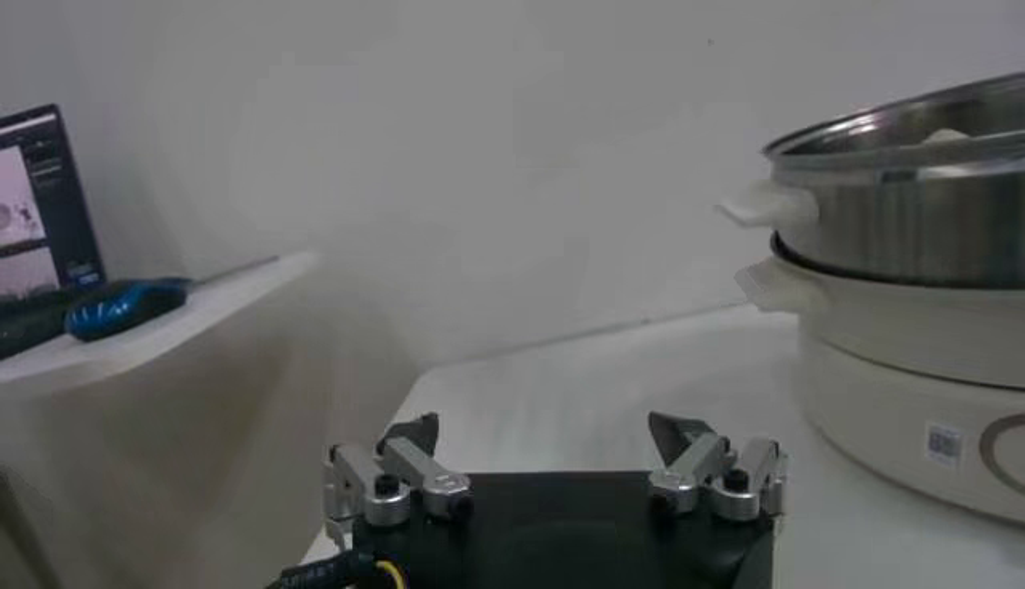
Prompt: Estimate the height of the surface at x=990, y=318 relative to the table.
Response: 13.1 centimetres

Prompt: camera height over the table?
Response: 27.0 centimetres

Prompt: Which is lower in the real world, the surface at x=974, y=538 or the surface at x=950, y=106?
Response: the surface at x=974, y=538

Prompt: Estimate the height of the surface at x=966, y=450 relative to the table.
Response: 5.2 centimetres

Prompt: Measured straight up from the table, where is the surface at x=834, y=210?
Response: 18.6 centimetres

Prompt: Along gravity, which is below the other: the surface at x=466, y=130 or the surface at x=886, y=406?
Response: the surface at x=886, y=406

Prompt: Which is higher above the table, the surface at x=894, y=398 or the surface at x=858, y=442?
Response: the surface at x=894, y=398

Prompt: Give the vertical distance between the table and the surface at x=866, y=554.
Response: 0.0 centimetres

